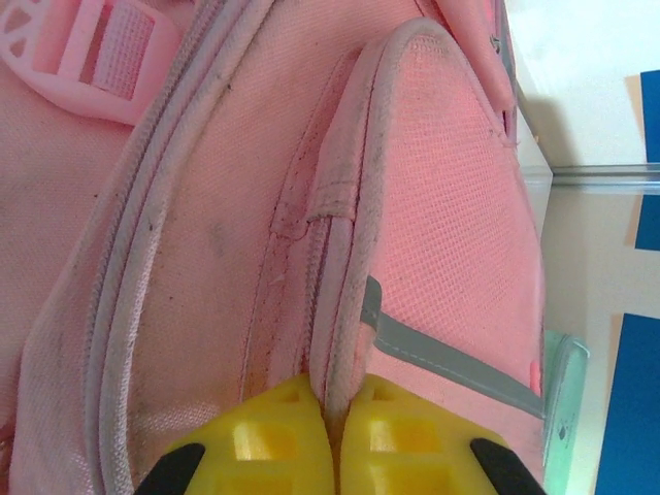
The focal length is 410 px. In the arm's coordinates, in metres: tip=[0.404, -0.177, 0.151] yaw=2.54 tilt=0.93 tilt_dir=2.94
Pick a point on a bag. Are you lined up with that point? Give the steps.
Bag: pixel (186, 268)
Going straight down, the gripper lands at: (266, 369)
Gap right in the picture ≈ -0.020 m
Gap up in the picture ≈ 0.030 m
Picture right, in the arm's axes = (cos(yaw), sin(yaw)) = (cos(2.54), sin(2.54)) = (-0.824, 0.566)
Picture up, in the arm's axes = (-sin(yaw), cos(yaw)) = (-0.566, -0.824)
Move = gap right × picture right + gap up × picture up = -0.020 × (-0.824, 0.566) + 0.030 × (-0.566, -0.824) = (-0.001, -0.036) m
Target = tip + move = (0.404, -0.177) + (-0.001, -0.036) = (0.403, -0.213) m
Length of the move = √((-0.001)² + (-0.036)²) = 0.036 m
Lined up (within 0.02 m)? 0.036 ≥ 0.02, so no
